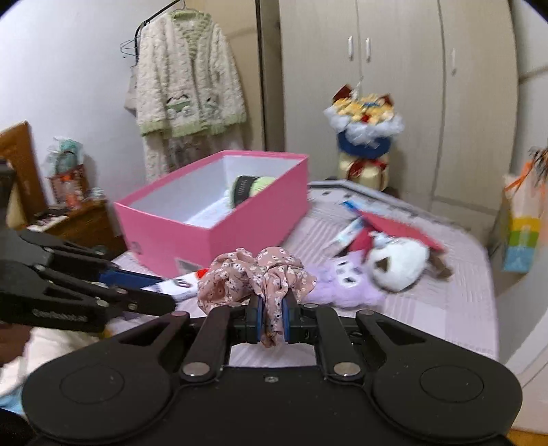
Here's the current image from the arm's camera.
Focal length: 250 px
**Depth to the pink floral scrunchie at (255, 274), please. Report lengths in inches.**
6in

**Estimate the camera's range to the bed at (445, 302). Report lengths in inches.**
11in

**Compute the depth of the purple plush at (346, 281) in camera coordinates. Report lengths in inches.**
11in

